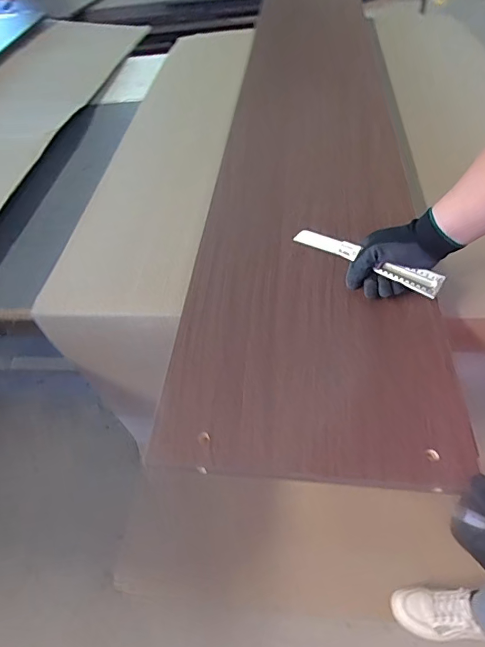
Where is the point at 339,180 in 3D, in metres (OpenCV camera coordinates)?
(0.168, -0.247, 0.735)

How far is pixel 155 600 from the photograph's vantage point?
967 millimetres

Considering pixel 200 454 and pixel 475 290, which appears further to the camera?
pixel 475 290

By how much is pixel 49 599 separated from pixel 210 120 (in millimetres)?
1400

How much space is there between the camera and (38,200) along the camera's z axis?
2.907 ft

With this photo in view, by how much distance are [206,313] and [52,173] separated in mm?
609

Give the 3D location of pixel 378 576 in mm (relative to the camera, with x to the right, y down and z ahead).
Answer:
(331, 616, 986)

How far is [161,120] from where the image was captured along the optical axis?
1.19 m

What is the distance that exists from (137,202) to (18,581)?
105.6 cm

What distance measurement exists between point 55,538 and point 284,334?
883 mm

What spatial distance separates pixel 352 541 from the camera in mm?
1048

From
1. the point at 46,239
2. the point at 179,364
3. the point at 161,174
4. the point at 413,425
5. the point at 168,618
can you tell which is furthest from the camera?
the point at 161,174

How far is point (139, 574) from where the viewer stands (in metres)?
1.01

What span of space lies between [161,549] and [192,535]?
0.292 ft

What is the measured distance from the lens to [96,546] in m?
1.04

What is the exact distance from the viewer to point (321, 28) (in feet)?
4.27

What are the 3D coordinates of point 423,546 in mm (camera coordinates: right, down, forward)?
(449, 555, 1012)

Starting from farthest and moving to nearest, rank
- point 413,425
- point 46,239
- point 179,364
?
point 46,239, point 179,364, point 413,425

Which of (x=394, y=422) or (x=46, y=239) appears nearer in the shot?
(x=394, y=422)

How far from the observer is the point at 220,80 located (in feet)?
4.33

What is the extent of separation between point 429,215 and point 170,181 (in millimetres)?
964

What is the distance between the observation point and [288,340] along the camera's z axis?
550mm

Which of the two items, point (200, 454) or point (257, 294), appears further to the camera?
point (257, 294)
